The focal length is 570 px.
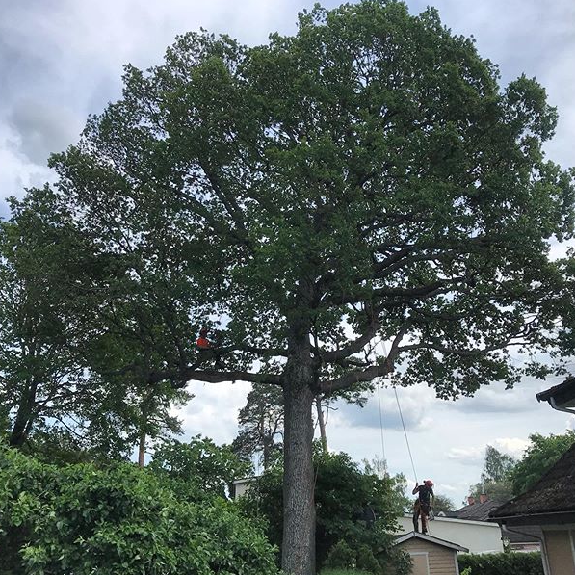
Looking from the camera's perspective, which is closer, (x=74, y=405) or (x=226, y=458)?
(x=226, y=458)

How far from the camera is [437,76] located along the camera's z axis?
12845 millimetres

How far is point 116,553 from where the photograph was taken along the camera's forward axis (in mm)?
6916

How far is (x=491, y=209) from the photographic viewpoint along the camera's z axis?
510 inches

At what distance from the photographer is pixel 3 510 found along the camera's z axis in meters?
6.80

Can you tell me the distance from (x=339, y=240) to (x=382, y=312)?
549 centimetres

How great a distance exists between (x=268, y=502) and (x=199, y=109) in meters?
11.5

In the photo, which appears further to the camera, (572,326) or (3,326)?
(3,326)

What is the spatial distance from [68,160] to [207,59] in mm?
4544

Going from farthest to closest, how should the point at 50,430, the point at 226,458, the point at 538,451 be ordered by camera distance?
the point at 538,451, the point at 50,430, the point at 226,458

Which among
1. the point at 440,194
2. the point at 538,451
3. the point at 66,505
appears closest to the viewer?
the point at 66,505

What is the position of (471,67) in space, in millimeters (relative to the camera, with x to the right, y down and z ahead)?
(4271, -5097, 13187)

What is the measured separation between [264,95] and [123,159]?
473cm

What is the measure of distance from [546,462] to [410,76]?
30.2m

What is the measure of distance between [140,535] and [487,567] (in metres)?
23.3

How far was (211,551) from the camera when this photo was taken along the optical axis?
8124 mm

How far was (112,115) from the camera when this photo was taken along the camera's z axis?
52.1ft

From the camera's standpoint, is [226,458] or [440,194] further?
[226,458]

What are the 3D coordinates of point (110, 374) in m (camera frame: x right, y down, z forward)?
(-4.74, 2.32, 15.29)

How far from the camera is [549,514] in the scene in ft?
34.6

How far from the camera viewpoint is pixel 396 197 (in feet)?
39.9

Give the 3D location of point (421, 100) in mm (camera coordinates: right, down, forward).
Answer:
(3145, -4388, 13355)

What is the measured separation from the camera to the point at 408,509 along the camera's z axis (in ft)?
107
